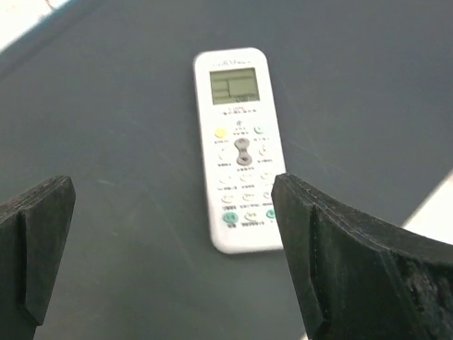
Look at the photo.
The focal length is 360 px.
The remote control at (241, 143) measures 4.8 cm across.
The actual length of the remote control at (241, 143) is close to 13.0 cm.
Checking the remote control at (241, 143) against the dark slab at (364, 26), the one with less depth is the remote control.
